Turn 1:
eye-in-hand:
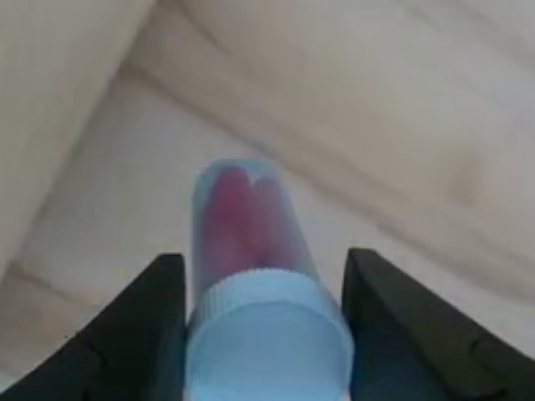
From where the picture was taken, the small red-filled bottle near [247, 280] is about 10 cm away.
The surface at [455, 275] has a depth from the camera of 24 cm.
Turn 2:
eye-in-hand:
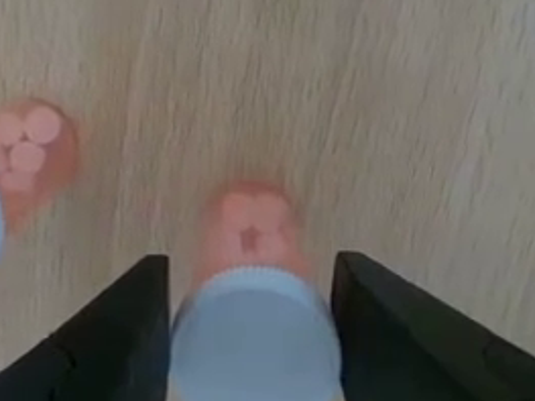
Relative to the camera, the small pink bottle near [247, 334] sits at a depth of 10 cm.
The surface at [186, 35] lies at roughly 15 cm from the camera.
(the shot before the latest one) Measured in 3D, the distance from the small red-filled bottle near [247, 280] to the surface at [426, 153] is 14 cm.
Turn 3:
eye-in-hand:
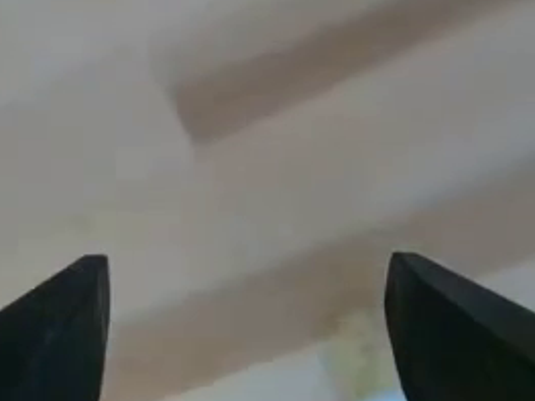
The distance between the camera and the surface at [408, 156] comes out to 24 cm.
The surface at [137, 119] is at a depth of 23 cm.
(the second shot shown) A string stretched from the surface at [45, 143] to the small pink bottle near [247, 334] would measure 7 cm.
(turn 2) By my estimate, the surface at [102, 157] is 15 cm from the camera.
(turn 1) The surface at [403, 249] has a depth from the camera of 23 cm.
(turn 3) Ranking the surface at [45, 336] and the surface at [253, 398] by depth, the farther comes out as the surface at [253, 398].
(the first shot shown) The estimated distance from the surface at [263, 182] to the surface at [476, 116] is 11 cm.
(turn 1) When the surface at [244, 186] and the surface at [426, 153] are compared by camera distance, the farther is the surface at [426, 153].
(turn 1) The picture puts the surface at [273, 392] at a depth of 10 cm.
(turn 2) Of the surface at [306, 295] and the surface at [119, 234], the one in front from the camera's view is the surface at [306, 295].
